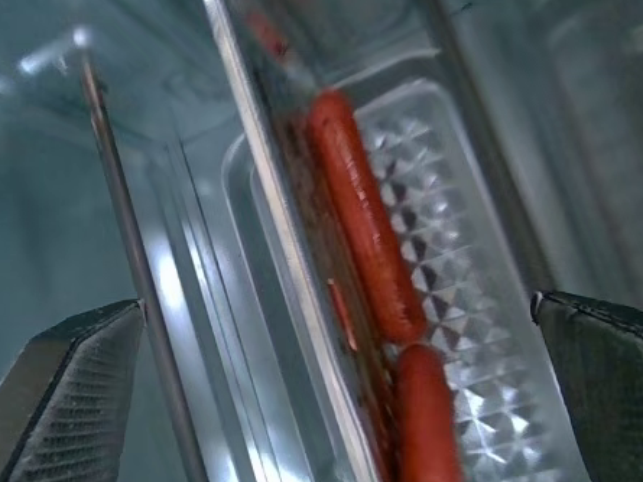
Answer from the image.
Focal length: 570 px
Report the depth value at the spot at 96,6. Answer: From where the picture was taken, the spot at 96,6 is about 20.0 centimetres away.
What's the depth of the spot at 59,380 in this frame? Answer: From where the picture was taken, the spot at 59,380 is about 6.7 centimetres away.
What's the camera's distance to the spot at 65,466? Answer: Relative to the camera, the spot at 65,466 sits at a depth of 6.5 centimetres.
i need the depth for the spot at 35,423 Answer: The spot at 35,423 appears at a camera distance of 6.1 centimetres.
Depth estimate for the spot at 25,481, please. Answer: The camera sees the spot at 25,481 at a depth of 5.8 centimetres.
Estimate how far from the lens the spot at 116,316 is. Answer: The spot at 116,316 lies at roughly 8.8 centimetres from the camera.
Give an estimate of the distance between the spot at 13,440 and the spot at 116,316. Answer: A string stretched from the spot at 13,440 to the spot at 116,316 would measure 3.0 centimetres.
